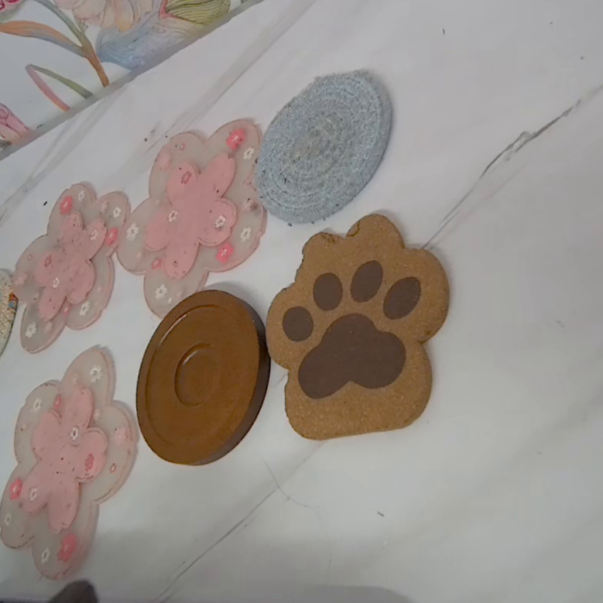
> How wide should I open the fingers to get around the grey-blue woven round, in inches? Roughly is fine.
4 inches
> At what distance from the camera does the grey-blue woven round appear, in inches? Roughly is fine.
14 inches
